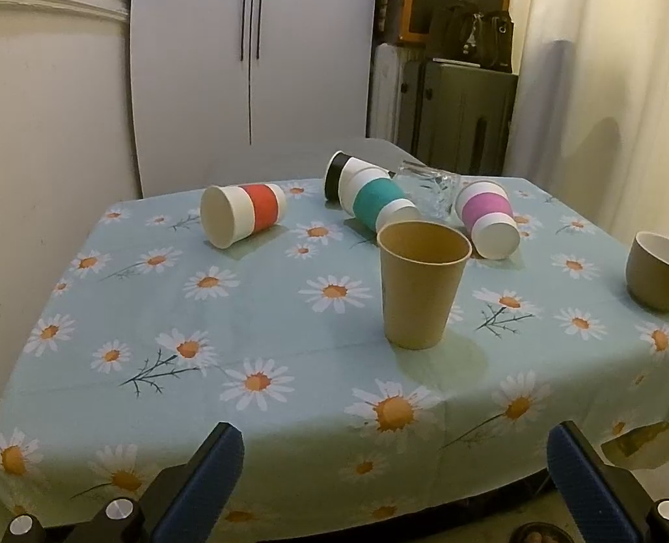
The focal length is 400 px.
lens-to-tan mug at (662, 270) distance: 328mm
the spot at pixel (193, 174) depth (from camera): 1636mm
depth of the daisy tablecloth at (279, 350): 316mm
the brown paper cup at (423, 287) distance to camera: 277mm
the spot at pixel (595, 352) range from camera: 302mm
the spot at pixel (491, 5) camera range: 1198mm
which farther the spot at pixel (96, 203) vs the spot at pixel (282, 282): the spot at pixel (96, 203)
